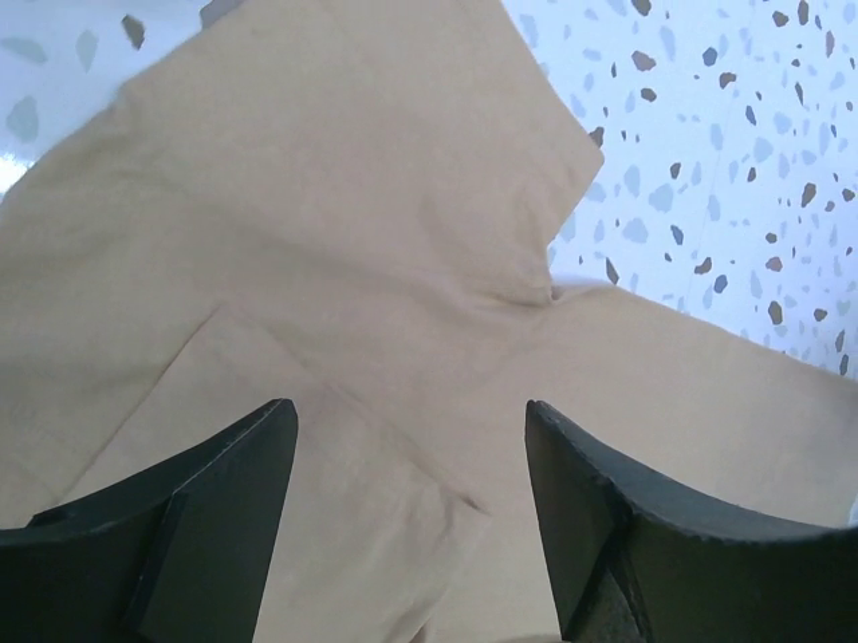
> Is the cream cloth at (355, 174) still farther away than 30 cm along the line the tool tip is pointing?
no
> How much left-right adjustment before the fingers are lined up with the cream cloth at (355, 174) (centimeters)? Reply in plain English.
The horizontal offset in the image from the tool tip to the cream cloth at (355, 174) is 3.0 cm to the left.
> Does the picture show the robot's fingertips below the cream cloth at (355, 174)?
Yes.
